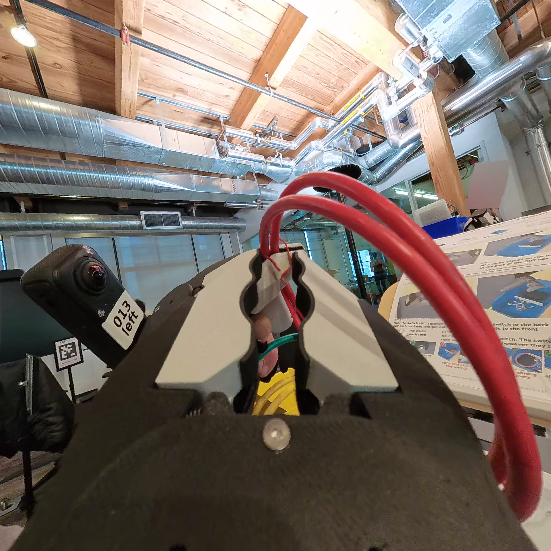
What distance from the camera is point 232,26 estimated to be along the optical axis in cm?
205.8

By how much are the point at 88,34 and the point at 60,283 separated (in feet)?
9.926

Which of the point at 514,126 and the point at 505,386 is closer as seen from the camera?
the point at 505,386

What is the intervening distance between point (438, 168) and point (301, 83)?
1872 millimetres

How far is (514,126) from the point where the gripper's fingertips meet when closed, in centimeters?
459.6

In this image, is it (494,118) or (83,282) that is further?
(494,118)

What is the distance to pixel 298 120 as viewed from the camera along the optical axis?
134.62 inches

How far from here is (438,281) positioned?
62 mm

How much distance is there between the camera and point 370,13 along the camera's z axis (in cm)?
167.3

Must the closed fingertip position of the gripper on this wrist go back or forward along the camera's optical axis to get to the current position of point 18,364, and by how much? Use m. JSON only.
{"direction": "forward", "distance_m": 1.398}

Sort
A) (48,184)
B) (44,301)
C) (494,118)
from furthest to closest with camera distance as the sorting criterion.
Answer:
1. (494,118)
2. (48,184)
3. (44,301)

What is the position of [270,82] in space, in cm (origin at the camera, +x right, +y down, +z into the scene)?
(-5.4, -196.2, 235.4)

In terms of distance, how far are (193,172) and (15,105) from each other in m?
2.045

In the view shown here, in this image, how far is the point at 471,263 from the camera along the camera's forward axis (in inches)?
16.93

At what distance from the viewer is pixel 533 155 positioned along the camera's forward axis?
2.960 m

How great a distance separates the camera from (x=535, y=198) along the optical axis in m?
3.036

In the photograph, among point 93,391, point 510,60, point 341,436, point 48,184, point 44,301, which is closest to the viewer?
point 341,436

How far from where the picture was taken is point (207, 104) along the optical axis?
2.806 meters

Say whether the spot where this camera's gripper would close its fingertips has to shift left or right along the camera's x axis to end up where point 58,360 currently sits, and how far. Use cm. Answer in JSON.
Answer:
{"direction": "left", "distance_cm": 215.6}

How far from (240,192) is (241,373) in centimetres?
404.7

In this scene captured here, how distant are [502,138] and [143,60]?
4.087 meters

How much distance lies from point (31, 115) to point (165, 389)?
3012 mm

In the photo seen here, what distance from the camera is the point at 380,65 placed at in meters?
2.113

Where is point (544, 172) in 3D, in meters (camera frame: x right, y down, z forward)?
(3.341, -1.279, 2.874)

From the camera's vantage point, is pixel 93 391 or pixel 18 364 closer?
pixel 18 364

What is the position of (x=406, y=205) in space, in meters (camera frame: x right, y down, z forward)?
(2.472, -1.324, 4.363)

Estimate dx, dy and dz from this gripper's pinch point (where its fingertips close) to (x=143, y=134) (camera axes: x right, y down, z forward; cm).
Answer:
(-136.6, -144.6, 223.6)
